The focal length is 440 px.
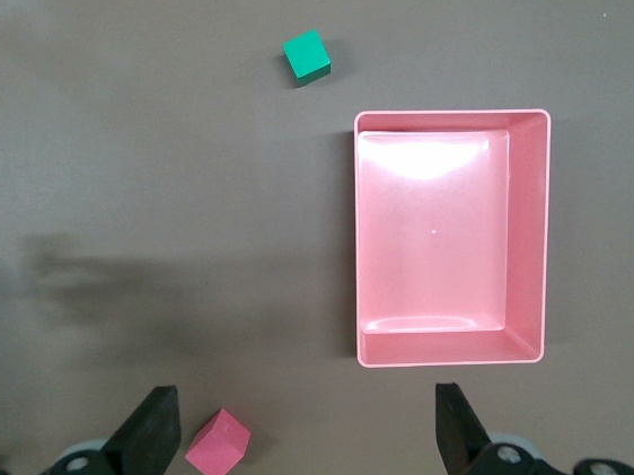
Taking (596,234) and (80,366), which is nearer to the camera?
(596,234)

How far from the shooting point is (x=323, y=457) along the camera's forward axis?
687 millimetres

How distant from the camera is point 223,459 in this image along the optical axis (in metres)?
0.620

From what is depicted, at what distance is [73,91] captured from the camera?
63.3 centimetres

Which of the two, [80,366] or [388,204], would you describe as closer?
[388,204]

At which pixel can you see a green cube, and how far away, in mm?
(307,56), 568 mm

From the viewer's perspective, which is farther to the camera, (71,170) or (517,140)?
(71,170)

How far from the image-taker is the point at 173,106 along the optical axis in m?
0.630

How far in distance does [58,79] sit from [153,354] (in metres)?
0.424

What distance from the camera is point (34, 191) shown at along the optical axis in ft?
2.138

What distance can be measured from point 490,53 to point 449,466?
61.4 centimetres

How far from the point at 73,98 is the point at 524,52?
64.7 centimetres

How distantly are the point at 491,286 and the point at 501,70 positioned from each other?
12.36 inches

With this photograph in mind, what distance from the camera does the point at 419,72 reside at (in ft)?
2.008

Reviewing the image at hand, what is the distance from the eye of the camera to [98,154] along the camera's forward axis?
25.29 inches

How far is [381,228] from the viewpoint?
639 millimetres

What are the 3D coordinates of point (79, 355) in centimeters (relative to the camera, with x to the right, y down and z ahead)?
(-36.1, 18.1, 67.9)

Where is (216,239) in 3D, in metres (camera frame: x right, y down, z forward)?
(-0.148, 0.003, 0.651)

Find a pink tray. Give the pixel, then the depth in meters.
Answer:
(527, 230), 0.580 meters
